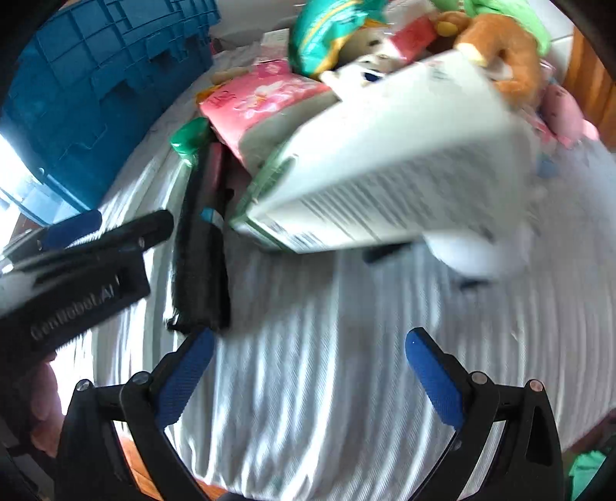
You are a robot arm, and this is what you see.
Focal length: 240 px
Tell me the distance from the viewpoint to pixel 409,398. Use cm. approx. 10.2 cm
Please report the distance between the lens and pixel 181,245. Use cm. approx. 12.7 cm
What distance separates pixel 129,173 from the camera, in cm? approx. 24.3 cm
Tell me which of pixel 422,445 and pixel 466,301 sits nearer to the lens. pixel 422,445
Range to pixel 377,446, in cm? approx. 9.3 cm
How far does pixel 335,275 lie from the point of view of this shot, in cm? approx. 13.7 cm
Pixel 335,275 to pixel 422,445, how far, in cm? approx. 11.4 cm
